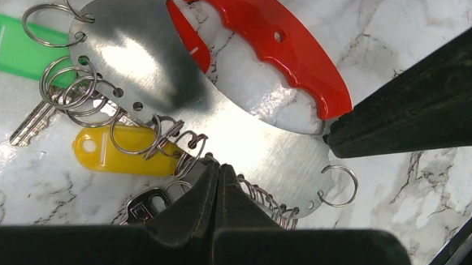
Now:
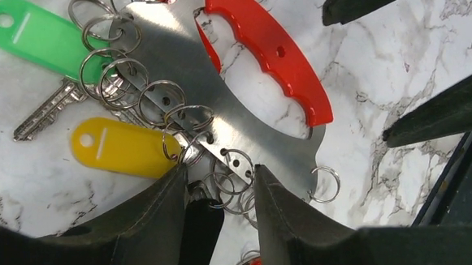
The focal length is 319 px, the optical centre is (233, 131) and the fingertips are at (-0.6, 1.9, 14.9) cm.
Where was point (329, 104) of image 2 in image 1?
[347, 91]
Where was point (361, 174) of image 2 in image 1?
[394, 167]
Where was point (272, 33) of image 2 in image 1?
[267, 15]
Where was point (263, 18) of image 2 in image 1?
out of view
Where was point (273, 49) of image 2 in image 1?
[269, 34]
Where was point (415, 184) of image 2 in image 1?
out of view
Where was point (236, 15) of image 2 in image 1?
out of view
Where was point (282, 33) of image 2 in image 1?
[282, 12]
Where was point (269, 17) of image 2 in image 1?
out of view
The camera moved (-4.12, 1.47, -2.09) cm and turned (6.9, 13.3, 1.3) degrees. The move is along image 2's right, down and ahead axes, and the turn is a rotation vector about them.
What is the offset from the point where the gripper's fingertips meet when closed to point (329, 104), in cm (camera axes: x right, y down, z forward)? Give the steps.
Same point in image 1: (347, 91)
Lens distortion: small
Without the rotation = (347, 91) rotated by (-6.9, -13.3, -1.3) degrees = (268, 129)
Shift in x = 268 - 329 = -61 px
Pixels from centre = 268 - 233 = 35 px
Depth = (focal length · move right - pixels from centre · move ahead) / shift = (319 · (-4.12) - 35 · (-2.09)) / (-61) = (-1314.28 - (-73.15)) / (-61) = -1241.13 / (-61) = 20.3 cm
Right of the camera = (x - centre x) · depth / focal length = (329 - 233) · 20.3 / 319 = 6.1 cm
Down from the camera = (y - centre y) · depth / focal length = (104 - 131) · 20.3 / 319 = -1.7 cm
Offset = (right, down, depth) - fingertips = (6.1, -1.7, 20.3) - (-0.6, 1.9, 14.9) = (6.7, -3.6, 5.4) cm
Is that point where the fingertips would close? no
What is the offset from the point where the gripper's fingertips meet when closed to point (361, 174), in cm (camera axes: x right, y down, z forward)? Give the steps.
Same point in image 1: (394, 167)
Lens distortion: small
Without the rotation = (394, 167) rotated by (-6.9, -13.3, -1.3) degrees = (313, 199)
Shift in x = 313 - 361 = -48 px
Pixels from centre = 313 - 233 = 80 px
Depth = (focal length · move right - pixels from centre · move ahead) / shift = (319 · (-4.12) - 80 · (-2.09)) / (-48) = (-1314.28 - (-167.2)) / (-48) = -1147.08 / (-48) = 23.9 cm
Right of the camera = (x - centre x) · depth / focal length = (361 - 233) · 23.9 / 319 = 9.6 cm
Down from the camera = (y - centre y) · depth / focal length = (174 - 131) · 23.9 / 319 = 3.2 cm
Offset = (right, down, depth) - fingertips = (9.6, 3.2, 23.9) - (-0.6, 1.9, 14.9) = (10.2, 1.3, 9.0) cm
Is that point where the fingertips would close? no
